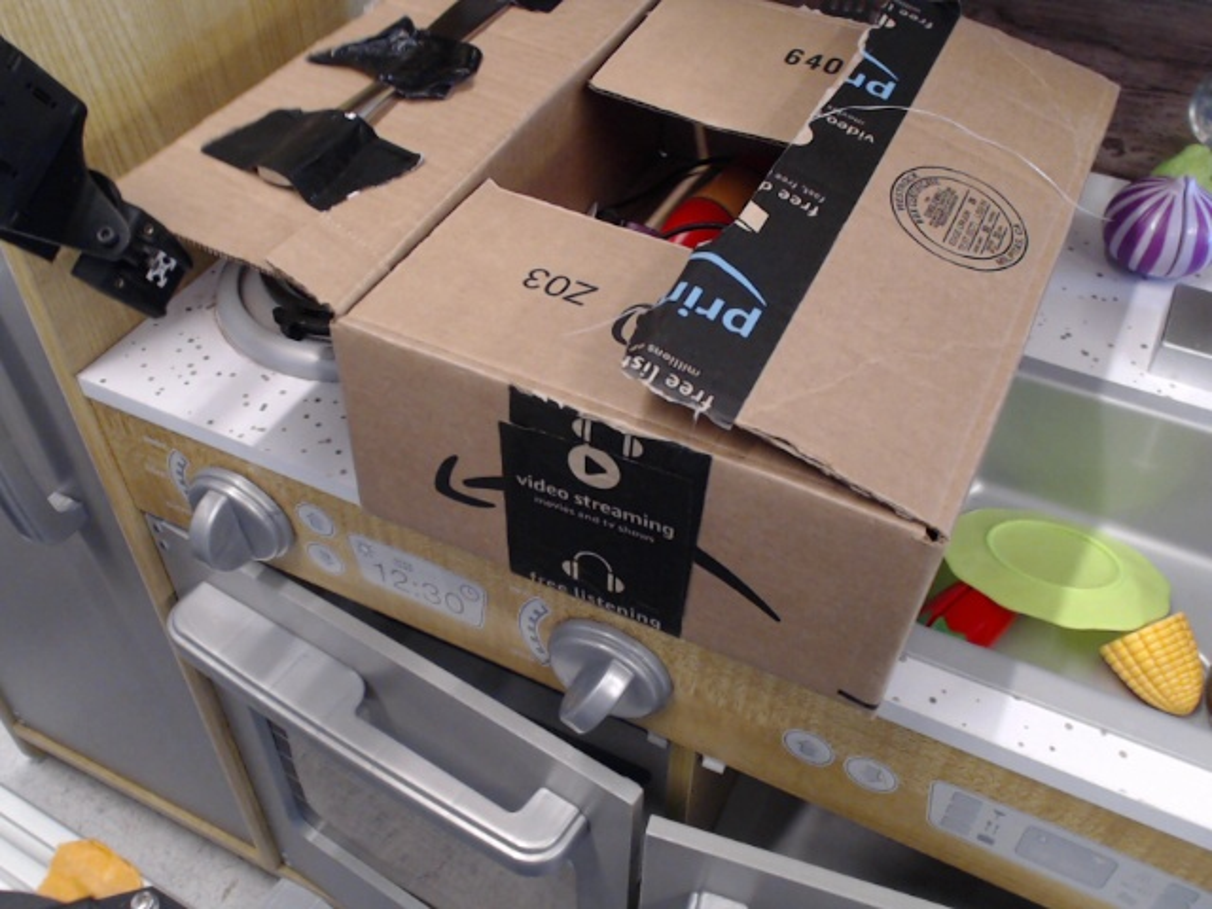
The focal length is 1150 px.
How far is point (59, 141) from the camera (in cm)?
36.1
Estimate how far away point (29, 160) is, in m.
0.353
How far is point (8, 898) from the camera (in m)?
0.262
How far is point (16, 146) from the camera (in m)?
0.346
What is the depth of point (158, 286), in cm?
40.9
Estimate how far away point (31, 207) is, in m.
0.360
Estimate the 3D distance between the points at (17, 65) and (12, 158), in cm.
2.8
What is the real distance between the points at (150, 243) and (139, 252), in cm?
1.6
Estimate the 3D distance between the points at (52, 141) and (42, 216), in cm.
2.4
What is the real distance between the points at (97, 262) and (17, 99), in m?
0.054
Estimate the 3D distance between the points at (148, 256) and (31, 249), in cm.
8.9
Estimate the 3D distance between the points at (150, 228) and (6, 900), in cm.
21.1
